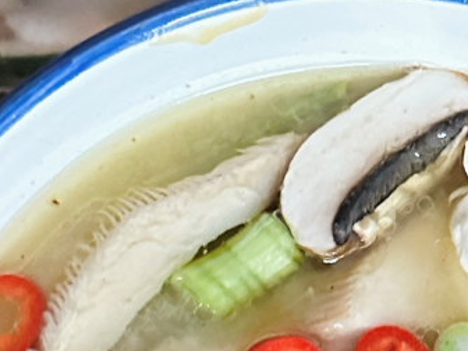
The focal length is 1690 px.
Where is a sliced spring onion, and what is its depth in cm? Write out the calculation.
Location: (241, 266)
Edge pixels: (190, 295), (293, 237)
Span in the image = √((293 - 190)² + (295 - 237)²) = 118 px
Actual span ≈ 1.8 cm
Distance from the camera = focal length × actual span / span in the image = 1690 × 1.8 / 118 = 25.8 cm
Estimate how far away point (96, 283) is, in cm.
25.1
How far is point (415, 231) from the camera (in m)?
0.25
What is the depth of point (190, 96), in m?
0.25
